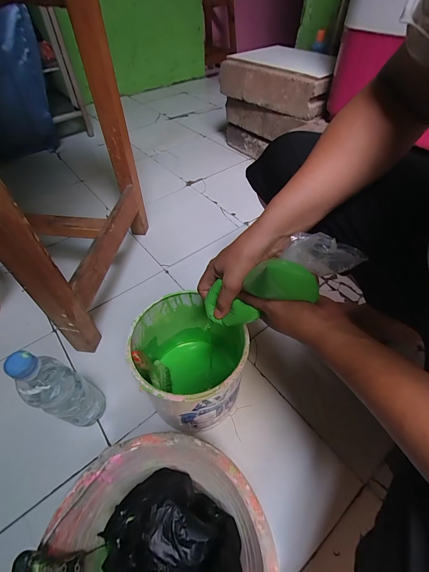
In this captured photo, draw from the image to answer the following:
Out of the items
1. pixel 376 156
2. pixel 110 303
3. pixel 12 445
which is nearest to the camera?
pixel 376 156

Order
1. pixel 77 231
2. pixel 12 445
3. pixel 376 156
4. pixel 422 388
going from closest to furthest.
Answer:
1. pixel 422 388
2. pixel 376 156
3. pixel 12 445
4. pixel 77 231

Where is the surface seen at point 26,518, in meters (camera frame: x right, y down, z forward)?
(-0.293, 0.360, 0.435)

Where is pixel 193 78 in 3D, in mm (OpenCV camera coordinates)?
(-157, -1529, 1987)

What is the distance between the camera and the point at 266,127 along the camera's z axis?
1.009 m

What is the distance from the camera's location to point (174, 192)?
995 millimetres

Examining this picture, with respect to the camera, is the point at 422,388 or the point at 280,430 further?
the point at 280,430

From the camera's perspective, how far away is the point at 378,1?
632 millimetres

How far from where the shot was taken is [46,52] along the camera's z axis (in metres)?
1.219

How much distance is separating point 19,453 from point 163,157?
3.643 ft

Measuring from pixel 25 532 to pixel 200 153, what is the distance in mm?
1248

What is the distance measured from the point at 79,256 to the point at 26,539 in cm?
61.6

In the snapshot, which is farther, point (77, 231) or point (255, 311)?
point (77, 231)

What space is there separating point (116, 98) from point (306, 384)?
0.729 metres

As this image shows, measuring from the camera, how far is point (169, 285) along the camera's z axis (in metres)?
0.724

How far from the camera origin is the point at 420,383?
243 millimetres

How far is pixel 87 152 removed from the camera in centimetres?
127.4

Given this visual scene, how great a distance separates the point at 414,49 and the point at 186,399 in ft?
1.425

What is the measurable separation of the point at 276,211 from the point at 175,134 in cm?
122.3

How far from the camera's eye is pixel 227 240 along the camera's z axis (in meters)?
0.824

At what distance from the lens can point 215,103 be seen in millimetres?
1577

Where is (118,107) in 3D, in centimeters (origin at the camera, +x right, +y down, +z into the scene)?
(-21.9, -40.6, 60.7)
